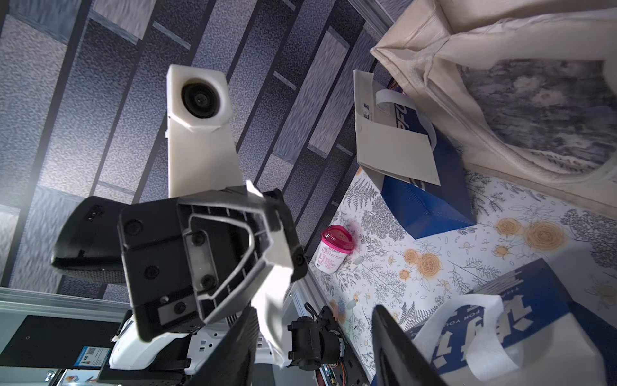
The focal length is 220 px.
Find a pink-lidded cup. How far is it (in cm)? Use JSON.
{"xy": [335, 248], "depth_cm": 56.9}
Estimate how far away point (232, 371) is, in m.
0.067
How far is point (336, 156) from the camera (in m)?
0.724
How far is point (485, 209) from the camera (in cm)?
38.1
